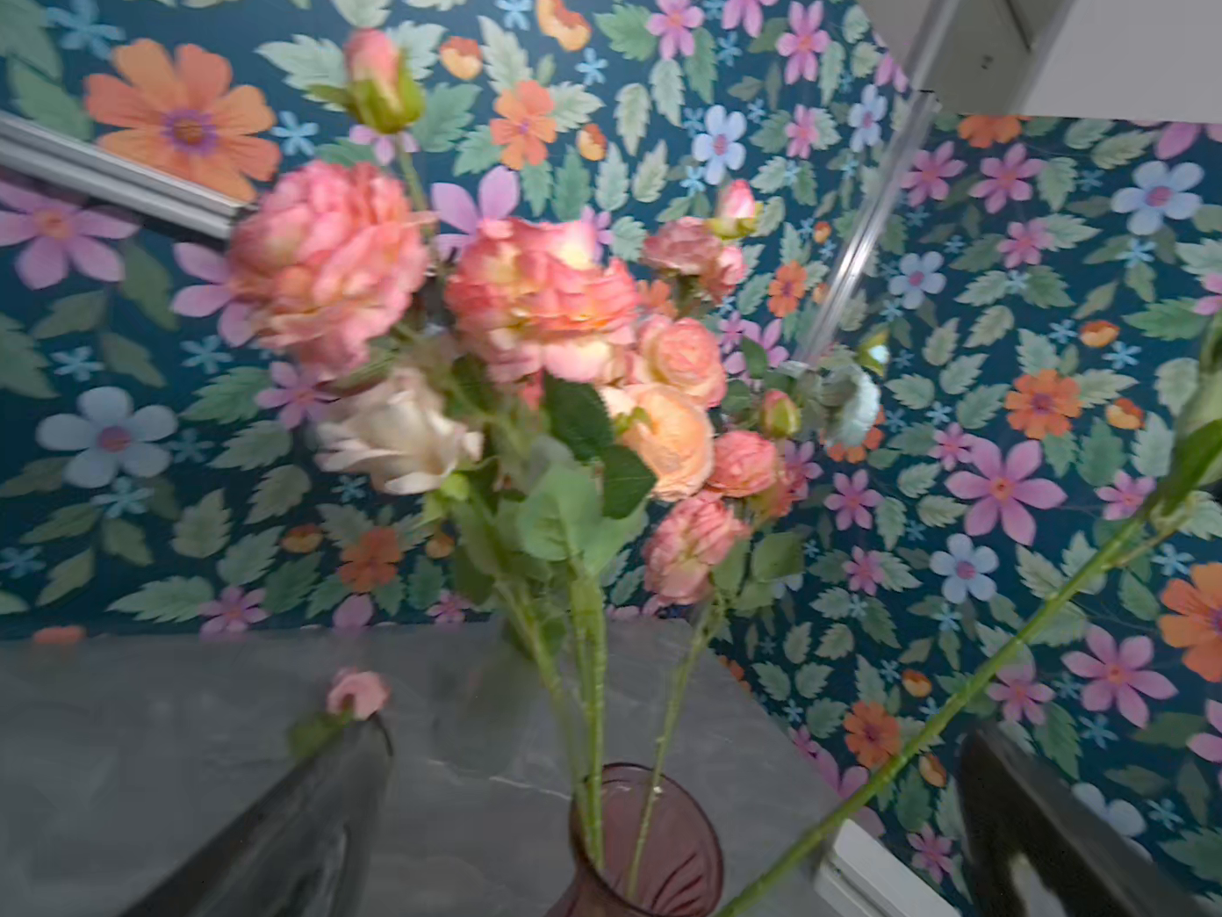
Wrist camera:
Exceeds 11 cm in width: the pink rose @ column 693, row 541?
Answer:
No.
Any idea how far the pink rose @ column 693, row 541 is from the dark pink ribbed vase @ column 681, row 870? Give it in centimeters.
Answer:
18.9 cm.
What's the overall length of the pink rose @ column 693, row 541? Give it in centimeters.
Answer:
7.1 cm.
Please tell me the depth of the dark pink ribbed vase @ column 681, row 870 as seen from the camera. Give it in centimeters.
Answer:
36.4 cm.
